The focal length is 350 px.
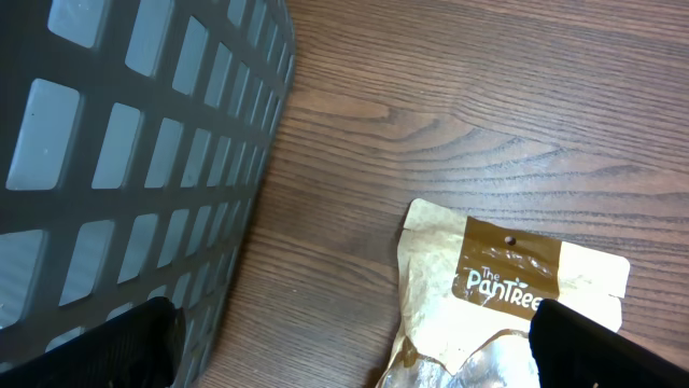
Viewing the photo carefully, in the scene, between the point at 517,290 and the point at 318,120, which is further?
the point at 318,120

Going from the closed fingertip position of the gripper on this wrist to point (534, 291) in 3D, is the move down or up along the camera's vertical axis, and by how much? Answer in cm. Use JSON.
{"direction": "down", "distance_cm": 3.3}

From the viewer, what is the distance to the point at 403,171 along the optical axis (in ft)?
0.915

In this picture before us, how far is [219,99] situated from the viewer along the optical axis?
0.170m

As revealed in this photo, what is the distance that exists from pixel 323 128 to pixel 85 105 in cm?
20.3

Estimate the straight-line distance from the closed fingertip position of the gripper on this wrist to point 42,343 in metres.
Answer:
0.091

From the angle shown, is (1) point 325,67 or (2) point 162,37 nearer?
(2) point 162,37

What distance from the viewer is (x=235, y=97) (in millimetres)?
188

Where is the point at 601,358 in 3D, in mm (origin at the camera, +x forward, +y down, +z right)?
(69, 32, 51)

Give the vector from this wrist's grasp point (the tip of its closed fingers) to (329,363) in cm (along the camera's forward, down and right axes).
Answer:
(19.4, 10.6, -1.2)

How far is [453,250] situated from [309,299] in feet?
0.406

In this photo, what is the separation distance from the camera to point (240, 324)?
30.0 centimetres

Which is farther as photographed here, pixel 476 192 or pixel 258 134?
pixel 476 192

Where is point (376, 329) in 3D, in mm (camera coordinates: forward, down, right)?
(283, 109, 24)

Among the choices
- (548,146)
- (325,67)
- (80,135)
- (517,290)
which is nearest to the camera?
(80,135)

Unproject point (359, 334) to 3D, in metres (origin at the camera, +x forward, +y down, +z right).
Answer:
(0.285, 0.114, 0.011)

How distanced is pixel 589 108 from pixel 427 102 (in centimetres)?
11.8

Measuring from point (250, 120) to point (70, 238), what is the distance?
0.441 feet

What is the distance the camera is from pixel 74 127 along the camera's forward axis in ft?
0.306

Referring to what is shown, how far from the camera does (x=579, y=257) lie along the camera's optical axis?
25.1 centimetres

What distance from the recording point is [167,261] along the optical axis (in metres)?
0.168

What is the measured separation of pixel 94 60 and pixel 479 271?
0.239 m

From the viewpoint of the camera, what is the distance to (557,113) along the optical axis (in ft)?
0.857

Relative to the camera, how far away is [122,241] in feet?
0.419

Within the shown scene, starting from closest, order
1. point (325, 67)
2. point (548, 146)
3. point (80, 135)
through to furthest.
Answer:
point (80, 135) → point (548, 146) → point (325, 67)

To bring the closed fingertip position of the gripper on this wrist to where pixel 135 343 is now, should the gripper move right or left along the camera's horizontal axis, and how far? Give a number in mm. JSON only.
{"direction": "left", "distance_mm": 46}

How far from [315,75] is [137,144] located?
0.194 metres
